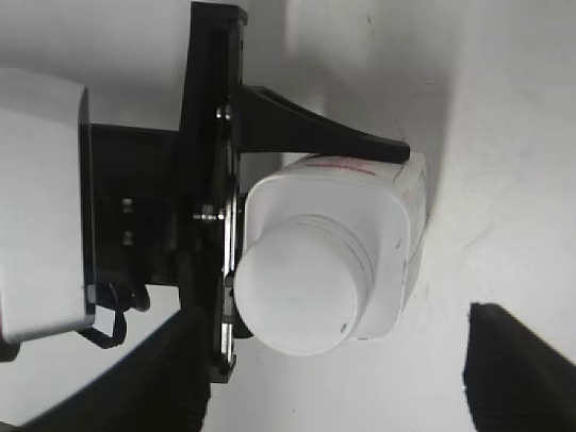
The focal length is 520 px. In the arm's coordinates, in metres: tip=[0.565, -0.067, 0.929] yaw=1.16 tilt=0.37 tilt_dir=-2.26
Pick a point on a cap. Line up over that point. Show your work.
Cap: at (301, 284)
Spot straight below the gripper: (398, 257)
Gap right in the picture ≈ -0.023 m
Gap up in the picture ≈ 0.000 m
Picture right, in the arm's axes = (cos(yaw), sin(yaw)) = (cos(1.16), sin(1.16)) = (0.399, 0.917)
Picture up, in the arm's axes = (-sin(yaw), cos(yaw)) = (-0.917, 0.399)
Move = gap right × picture right + gap up × picture up = -0.023 × (0.399, 0.917) + 0.000 × (-0.917, 0.399) = (-0.009, -0.021) m
New position = tip + move = (0.565, -0.067) + (-0.009, -0.021) = (0.556, -0.088) m
Length of the move = √((-0.009)² + (-0.021)²) = 0.023 m
Lined up to begin with (within 0.02 m)? 0.023 ≥ 0.02, so no
